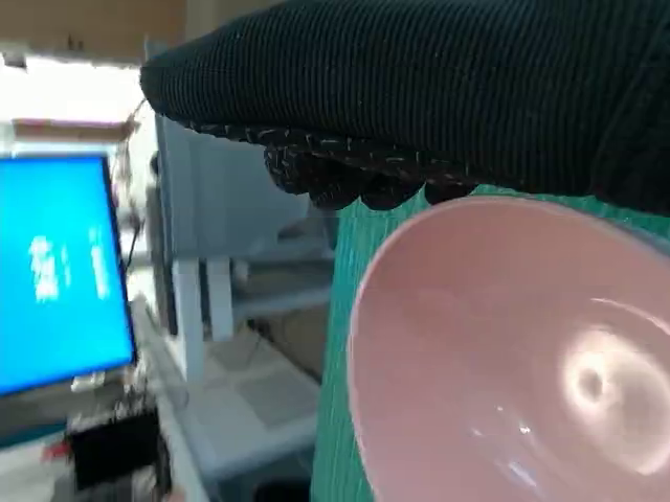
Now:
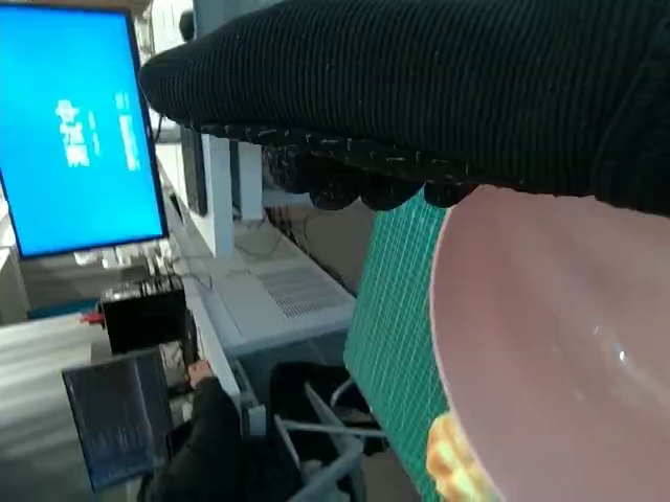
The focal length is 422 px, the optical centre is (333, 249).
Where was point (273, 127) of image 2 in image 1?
on the gripper
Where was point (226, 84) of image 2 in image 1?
on the gripper
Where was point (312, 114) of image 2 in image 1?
on the gripper
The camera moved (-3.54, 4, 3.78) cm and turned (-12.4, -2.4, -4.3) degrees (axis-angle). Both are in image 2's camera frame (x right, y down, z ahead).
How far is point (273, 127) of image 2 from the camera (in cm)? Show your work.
In image 1: it moves with the camera, so can't triangulate
Estimated depth ≈ 7.5 cm
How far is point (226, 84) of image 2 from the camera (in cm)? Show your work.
In image 1: it moves with the camera, so can't triangulate
Estimated depth ≈ 7.6 cm
